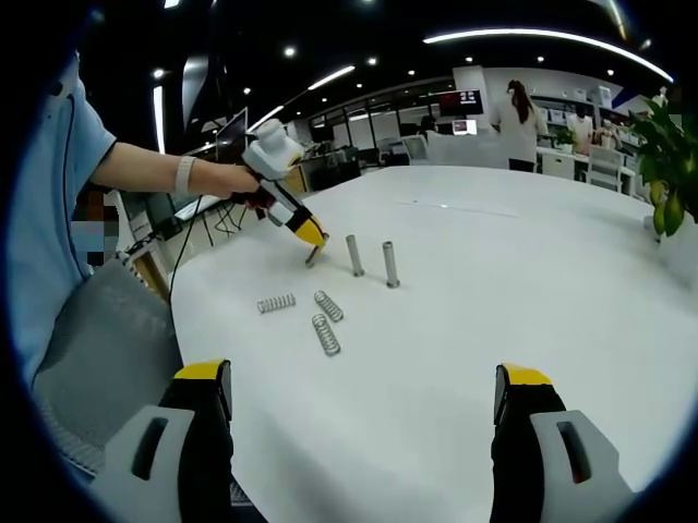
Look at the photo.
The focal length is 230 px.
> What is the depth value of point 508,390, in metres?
0.066 metres
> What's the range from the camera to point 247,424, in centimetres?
14.9 centimetres
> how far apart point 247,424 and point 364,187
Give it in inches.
31.6 inches
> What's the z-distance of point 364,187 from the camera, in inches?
32.2 inches
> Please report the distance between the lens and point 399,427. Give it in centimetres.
13.5 centimetres
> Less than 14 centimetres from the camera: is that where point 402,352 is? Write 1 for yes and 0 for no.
0
